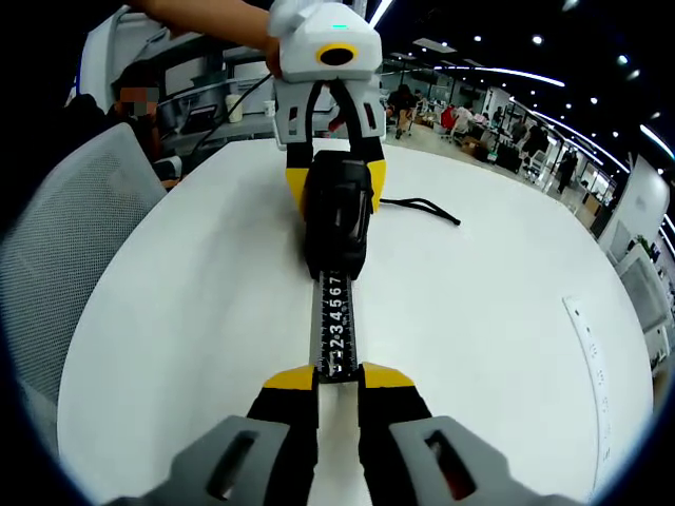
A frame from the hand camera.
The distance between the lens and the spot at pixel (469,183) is 15 in.
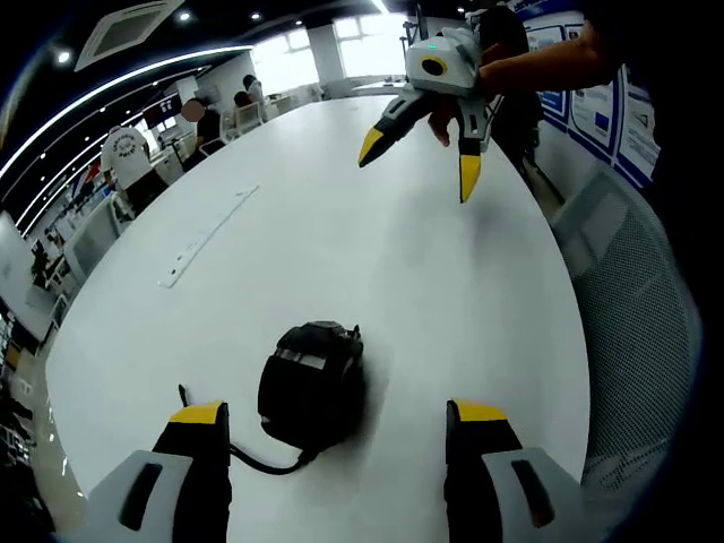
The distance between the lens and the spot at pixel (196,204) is 20 in.
